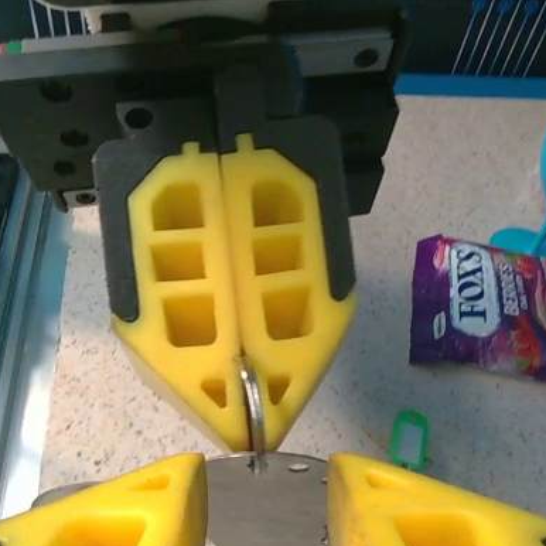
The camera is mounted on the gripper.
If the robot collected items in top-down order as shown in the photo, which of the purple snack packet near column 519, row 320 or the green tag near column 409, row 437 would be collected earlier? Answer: The purple snack packet
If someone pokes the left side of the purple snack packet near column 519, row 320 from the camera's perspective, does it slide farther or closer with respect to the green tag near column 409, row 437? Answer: Farther
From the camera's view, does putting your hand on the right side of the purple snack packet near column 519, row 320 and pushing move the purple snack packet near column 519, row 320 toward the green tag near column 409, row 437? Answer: Yes
